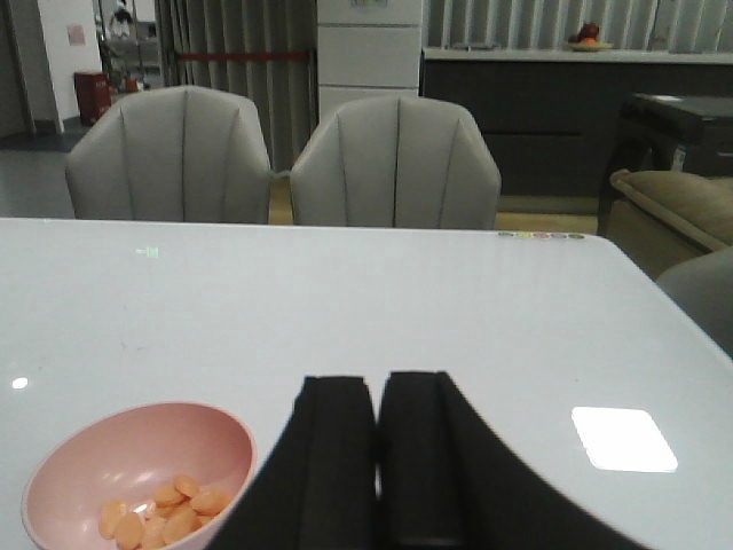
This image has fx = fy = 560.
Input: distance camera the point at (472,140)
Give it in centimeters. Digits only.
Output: 128
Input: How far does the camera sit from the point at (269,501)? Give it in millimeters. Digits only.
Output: 76
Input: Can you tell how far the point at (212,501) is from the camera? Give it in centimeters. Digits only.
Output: 38
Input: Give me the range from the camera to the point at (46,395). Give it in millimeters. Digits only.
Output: 512
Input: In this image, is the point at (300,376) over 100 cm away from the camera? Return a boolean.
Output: false
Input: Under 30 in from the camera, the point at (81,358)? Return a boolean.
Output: true
